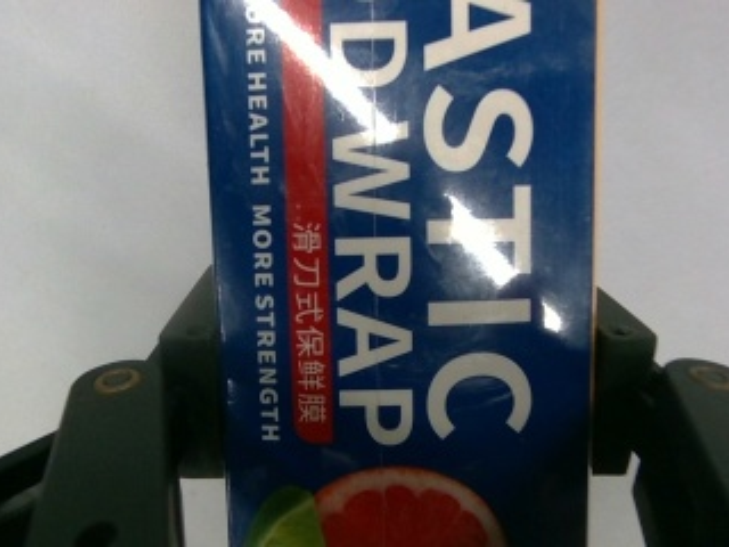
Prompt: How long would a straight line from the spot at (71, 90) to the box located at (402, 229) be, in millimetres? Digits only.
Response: 102

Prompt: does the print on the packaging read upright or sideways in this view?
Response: sideways

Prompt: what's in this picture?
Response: a blue box of plastic food wrap with a grapefruit slice on it sits between two black gripper fingers, over a plain whitish surface.

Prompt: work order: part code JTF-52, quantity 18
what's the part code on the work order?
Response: the part code is JTF-52.

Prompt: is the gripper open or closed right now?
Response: closed around a box

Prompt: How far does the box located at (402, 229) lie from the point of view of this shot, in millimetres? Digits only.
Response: 69

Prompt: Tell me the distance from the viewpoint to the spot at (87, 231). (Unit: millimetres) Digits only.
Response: 126

